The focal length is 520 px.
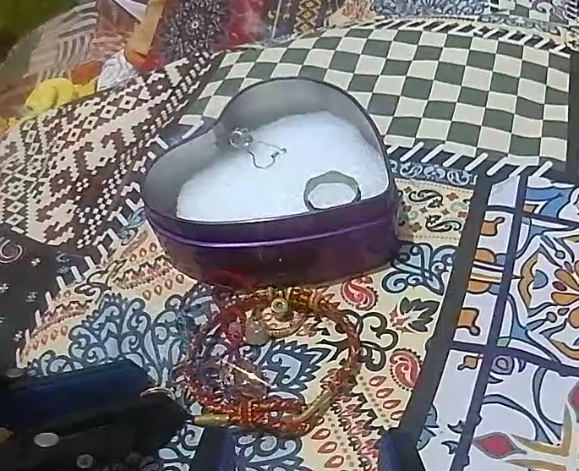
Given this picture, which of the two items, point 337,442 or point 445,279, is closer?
point 337,442

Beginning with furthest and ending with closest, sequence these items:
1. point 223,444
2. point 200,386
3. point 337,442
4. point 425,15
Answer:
point 425,15
point 200,386
point 337,442
point 223,444

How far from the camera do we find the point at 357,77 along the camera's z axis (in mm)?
276

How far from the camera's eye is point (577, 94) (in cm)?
23.9

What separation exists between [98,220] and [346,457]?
0.626 ft

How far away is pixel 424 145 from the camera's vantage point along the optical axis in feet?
0.775

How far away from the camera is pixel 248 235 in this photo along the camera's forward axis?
0.598 feet

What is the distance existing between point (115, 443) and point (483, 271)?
0.139m

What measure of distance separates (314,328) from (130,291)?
0.265 feet

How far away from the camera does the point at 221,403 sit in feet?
0.530

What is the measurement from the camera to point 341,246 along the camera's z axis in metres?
0.187

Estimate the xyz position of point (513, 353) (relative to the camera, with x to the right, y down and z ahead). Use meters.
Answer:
(0.073, 0.037, 0.155)

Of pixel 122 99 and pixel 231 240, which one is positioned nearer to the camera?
pixel 231 240

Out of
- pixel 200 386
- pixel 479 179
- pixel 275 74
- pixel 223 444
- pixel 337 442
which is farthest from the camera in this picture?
pixel 275 74

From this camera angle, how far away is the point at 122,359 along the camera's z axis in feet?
0.594

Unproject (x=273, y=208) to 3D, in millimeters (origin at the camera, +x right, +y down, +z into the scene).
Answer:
(-6, -10, 198)

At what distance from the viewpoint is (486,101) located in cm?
24.6

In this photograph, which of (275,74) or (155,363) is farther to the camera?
(275,74)

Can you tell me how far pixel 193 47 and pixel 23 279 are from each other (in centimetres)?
41.5

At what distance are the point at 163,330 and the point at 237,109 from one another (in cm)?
10.6

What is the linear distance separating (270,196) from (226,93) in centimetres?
11.1

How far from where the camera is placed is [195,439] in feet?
0.504

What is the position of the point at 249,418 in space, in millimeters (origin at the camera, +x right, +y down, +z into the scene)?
(-13, 56, 154)
